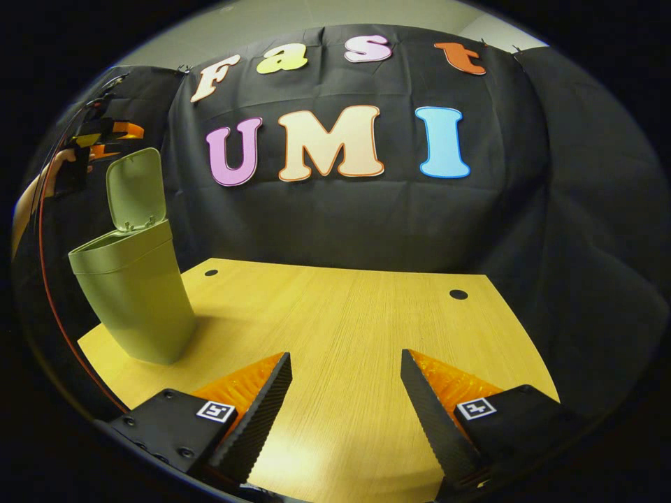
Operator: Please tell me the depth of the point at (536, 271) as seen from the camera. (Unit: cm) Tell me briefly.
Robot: It's about 60.1 centimeters away.
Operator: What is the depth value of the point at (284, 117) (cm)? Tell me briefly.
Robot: Depth: 67.9 centimeters.
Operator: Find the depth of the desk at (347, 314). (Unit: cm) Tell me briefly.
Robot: 48.5 centimeters.
